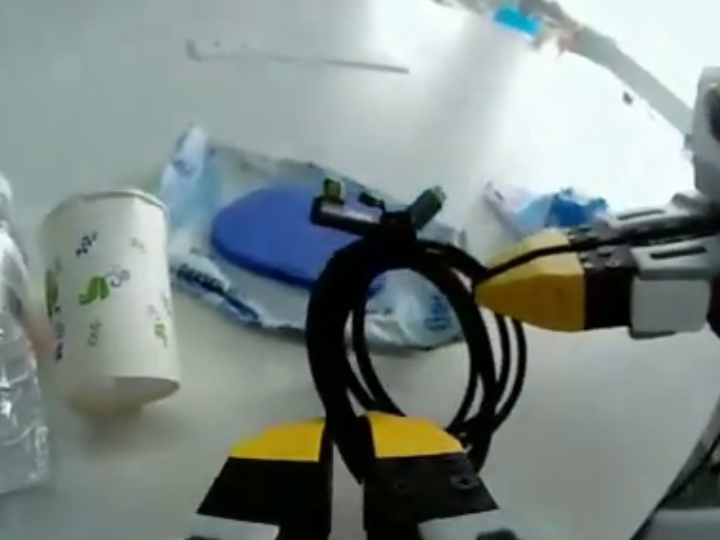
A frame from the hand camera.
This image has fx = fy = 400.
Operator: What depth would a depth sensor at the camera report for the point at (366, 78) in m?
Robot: 0.456 m
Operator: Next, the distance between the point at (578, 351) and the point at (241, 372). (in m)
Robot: 0.241 m
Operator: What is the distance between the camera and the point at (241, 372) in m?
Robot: 0.191 m
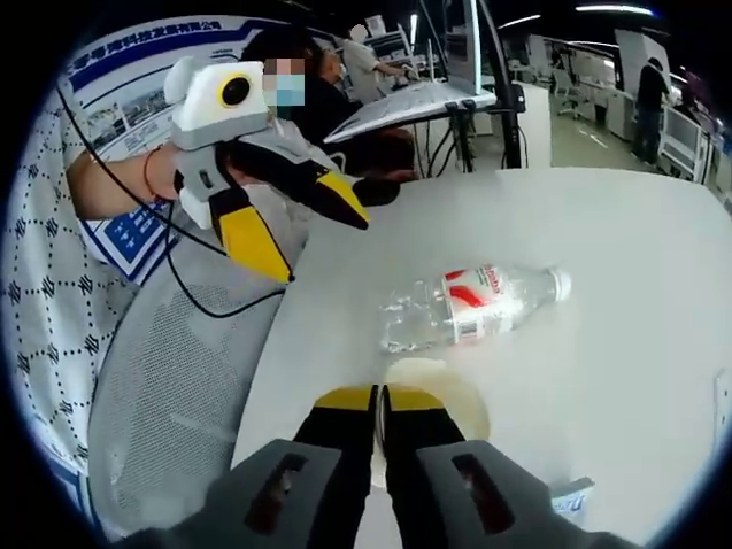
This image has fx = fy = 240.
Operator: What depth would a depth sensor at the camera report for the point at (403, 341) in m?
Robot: 0.196 m
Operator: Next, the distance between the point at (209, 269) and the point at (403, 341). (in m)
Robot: 0.247 m
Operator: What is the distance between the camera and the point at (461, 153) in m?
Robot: 1.391 m
